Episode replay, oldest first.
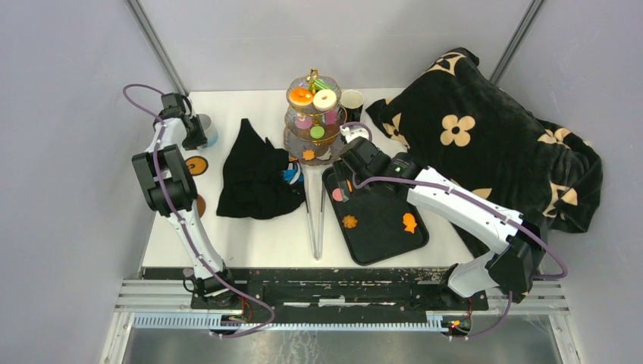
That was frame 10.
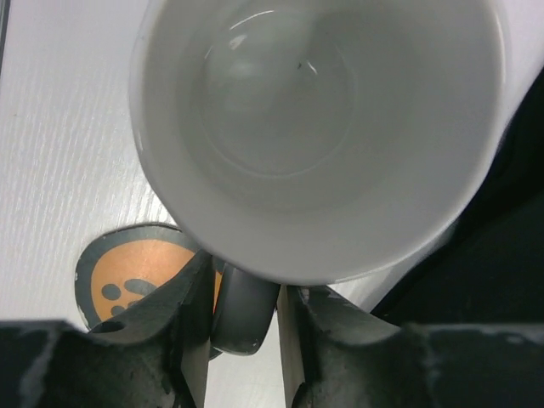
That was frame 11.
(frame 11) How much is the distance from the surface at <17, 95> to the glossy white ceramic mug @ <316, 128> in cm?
13.0 centimeters
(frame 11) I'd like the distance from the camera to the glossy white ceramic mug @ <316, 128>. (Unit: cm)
14.9 centimeters
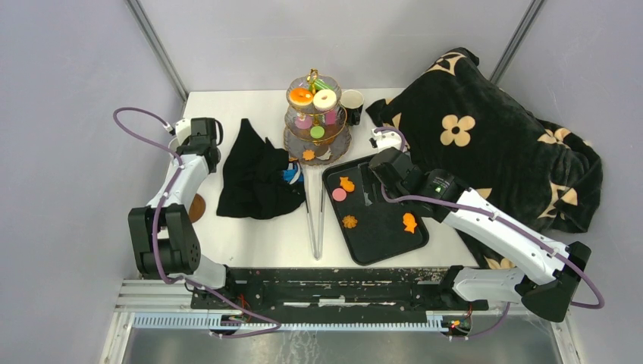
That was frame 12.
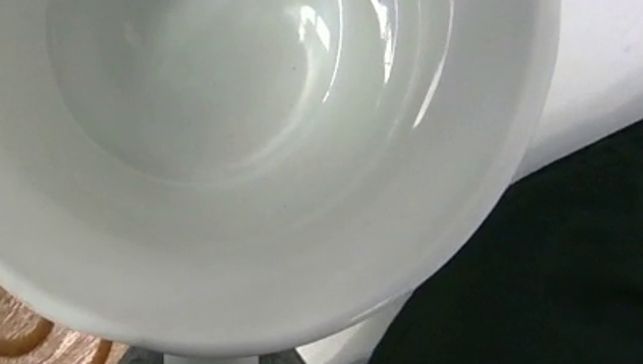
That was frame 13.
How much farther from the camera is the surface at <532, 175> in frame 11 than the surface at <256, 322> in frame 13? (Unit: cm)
8.1 centimeters
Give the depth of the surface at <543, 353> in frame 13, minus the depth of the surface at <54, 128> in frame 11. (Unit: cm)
5.6 centimeters
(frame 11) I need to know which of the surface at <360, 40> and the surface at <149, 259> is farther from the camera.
the surface at <149, 259>
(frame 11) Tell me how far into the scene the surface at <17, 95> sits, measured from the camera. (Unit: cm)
15.2 centimeters
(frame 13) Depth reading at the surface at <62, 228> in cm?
10.0 centimeters
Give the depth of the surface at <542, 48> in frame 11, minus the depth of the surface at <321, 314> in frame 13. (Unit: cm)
7.6 centimeters
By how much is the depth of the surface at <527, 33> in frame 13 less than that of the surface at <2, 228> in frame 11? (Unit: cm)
6.8 centimeters
